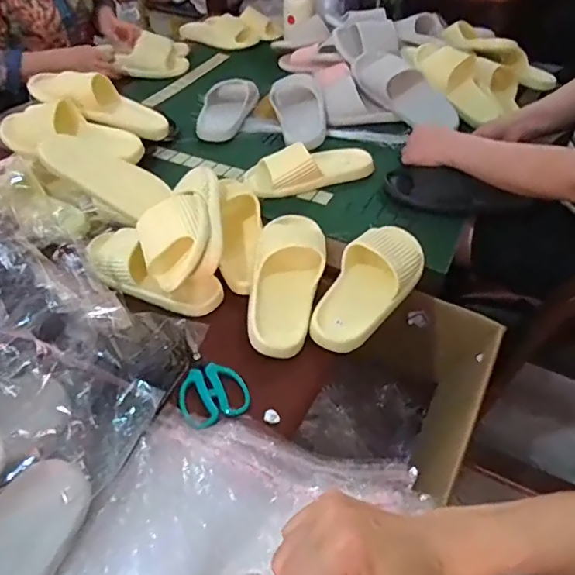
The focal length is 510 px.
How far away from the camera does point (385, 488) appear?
531mm

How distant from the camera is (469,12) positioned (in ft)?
4.798

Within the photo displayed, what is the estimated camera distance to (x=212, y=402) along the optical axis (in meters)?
0.645

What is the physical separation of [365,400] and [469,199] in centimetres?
43.6

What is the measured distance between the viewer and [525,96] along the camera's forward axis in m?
1.403

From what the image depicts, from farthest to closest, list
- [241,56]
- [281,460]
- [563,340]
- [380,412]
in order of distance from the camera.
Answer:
[241,56], [380,412], [563,340], [281,460]

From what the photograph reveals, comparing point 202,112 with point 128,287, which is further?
point 202,112

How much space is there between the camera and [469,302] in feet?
3.046

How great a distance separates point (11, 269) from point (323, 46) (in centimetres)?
102.0

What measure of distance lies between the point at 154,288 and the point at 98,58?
889 mm

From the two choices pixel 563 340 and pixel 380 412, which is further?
pixel 380 412

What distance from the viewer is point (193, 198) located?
2.492 feet

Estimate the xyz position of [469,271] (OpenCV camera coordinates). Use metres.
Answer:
(0.332, -0.029, 0.935)

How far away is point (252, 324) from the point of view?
0.701m

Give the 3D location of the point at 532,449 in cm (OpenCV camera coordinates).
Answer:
(60.0, 39.7, 125.3)

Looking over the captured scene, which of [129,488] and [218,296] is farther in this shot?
[218,296]

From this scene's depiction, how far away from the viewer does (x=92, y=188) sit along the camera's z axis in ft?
2.813

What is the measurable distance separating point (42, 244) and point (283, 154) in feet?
1.474

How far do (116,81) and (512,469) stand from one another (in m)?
1.382

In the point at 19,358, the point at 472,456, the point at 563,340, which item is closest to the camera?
the point at 19,358

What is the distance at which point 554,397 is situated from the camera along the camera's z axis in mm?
1314

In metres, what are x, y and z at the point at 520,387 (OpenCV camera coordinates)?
(0.603, 0.258, 1.326)

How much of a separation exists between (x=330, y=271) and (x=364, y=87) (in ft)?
1.890
